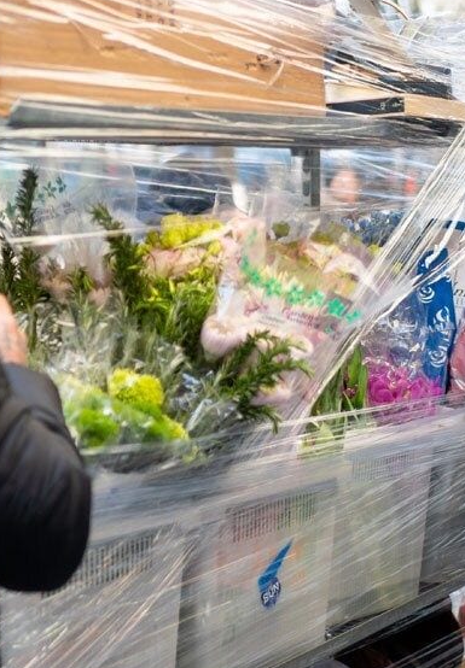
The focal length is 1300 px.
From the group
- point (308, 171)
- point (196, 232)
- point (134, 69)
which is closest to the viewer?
point (134, 69)

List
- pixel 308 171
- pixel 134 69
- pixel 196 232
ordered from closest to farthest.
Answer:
pixel 134 69 < pixel 196 232 < pixel 308 171

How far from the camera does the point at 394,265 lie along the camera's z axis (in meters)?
2.35

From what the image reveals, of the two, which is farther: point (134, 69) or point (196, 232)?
point (196, 232)

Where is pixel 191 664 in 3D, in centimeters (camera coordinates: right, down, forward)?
(-6, 51, 200)

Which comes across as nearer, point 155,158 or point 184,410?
point 184,410

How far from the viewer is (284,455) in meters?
2.10

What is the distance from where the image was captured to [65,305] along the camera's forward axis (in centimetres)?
196

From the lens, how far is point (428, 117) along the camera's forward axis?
2485 millimetres

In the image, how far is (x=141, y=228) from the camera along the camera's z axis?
224 centimetres

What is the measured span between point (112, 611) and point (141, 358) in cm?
38

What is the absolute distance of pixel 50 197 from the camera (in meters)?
2.11

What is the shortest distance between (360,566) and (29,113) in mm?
1113

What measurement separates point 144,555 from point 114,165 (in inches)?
27.6

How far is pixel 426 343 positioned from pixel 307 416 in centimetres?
51

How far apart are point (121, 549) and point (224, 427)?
257 millimetres

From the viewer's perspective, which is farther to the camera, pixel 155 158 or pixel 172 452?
pixel 155 158

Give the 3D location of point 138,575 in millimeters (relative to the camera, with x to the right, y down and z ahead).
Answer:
(-136, 349, 1867)

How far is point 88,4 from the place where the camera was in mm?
1808

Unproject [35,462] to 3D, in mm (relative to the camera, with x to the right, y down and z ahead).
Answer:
(-182, 119, 1198)

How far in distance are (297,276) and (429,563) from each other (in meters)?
0.76

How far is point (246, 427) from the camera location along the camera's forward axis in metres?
2.01

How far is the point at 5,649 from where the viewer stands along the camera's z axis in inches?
66.2
